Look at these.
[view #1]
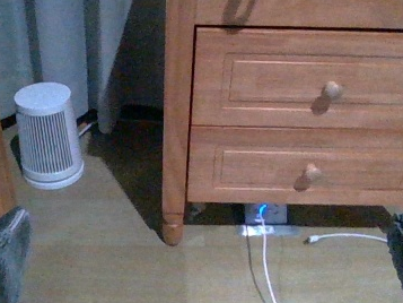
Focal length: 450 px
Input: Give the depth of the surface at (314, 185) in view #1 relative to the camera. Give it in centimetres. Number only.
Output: 73
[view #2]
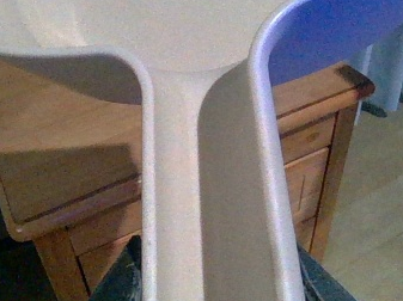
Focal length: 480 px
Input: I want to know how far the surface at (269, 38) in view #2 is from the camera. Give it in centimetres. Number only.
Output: 10
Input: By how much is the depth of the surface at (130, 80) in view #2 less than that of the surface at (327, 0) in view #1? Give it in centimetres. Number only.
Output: 45
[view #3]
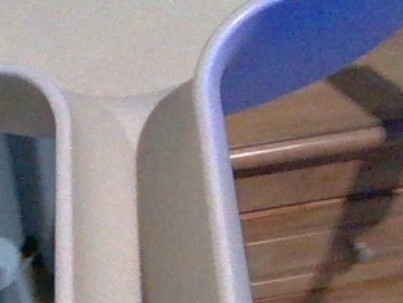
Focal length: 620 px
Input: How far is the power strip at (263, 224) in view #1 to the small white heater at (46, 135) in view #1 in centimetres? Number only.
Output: 46
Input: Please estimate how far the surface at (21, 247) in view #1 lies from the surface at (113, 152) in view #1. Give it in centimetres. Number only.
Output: 98
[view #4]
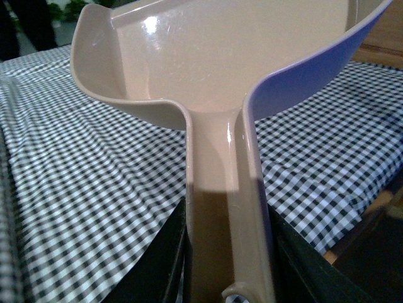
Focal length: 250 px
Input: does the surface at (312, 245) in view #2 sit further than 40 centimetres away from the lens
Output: Yes
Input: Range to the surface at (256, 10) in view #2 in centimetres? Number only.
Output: 19
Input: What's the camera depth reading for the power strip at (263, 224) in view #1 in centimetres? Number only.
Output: 84
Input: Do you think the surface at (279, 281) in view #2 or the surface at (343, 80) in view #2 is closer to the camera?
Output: surface at (279, 281) in view #2
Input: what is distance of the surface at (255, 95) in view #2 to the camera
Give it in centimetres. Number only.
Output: 9
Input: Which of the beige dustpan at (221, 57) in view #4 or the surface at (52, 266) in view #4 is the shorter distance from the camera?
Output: beige dustpan at (221, 57) in view #4
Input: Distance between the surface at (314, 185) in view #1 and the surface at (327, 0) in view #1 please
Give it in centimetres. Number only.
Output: 29
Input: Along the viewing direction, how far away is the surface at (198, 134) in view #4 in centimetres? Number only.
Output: 11
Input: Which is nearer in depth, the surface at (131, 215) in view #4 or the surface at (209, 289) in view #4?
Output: surface at (209, 289) in view #4
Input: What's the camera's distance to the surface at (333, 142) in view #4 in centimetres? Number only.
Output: 56
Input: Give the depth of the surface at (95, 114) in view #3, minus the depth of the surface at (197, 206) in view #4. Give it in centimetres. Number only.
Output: 2
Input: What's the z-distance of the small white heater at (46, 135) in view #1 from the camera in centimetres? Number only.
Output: 90
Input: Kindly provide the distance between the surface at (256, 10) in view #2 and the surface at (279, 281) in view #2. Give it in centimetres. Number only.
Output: 14
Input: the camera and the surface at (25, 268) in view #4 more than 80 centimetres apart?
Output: No
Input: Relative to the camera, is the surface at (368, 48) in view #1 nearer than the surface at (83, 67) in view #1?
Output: Yes
